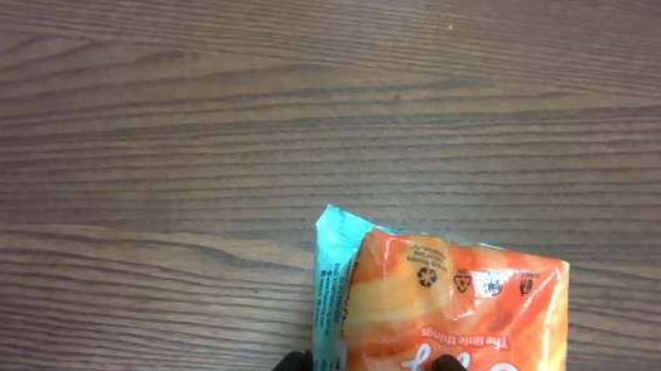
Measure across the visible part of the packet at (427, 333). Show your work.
True size ≈ 6.5 cm
Endpoints: (315, 329), (565, 340)
Apparent size = √((565 − 315)² + (340 − 329)²) = 250 px
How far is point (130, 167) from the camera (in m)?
0.232
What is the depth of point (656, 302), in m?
0.242
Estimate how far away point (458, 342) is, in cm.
9.1
